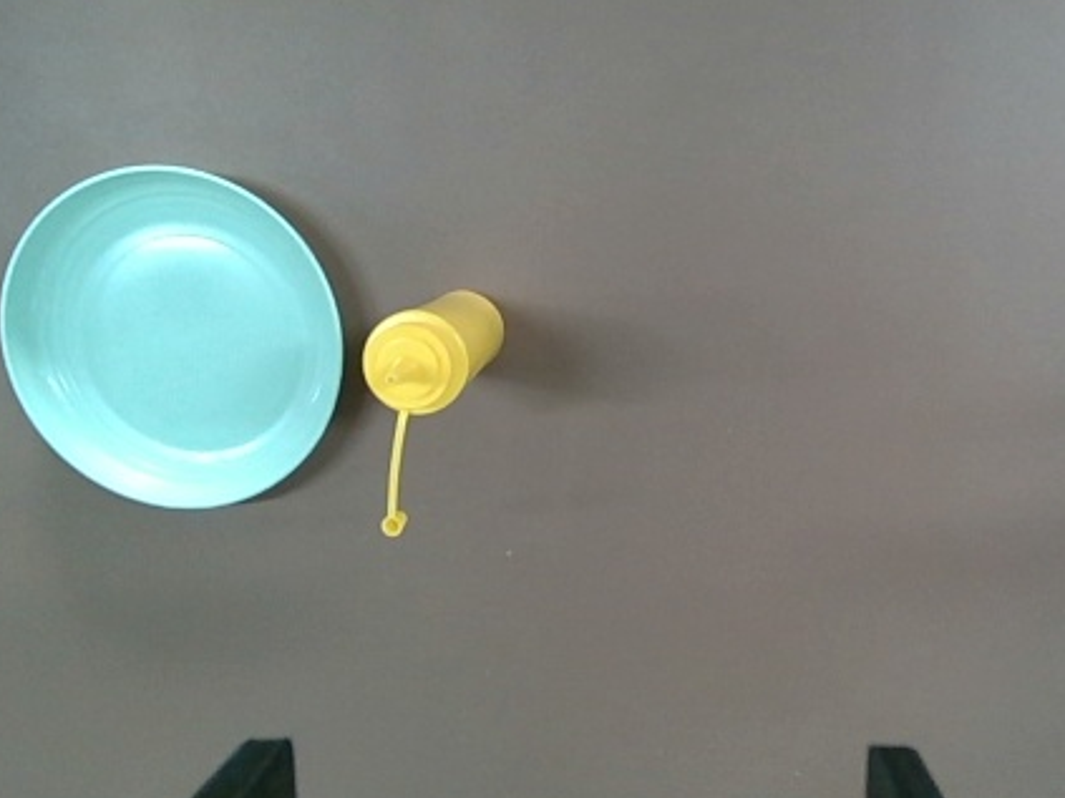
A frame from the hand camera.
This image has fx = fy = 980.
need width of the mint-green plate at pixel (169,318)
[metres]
0.197

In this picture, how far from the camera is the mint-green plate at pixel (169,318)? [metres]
0.576

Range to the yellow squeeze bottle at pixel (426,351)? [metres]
0.430

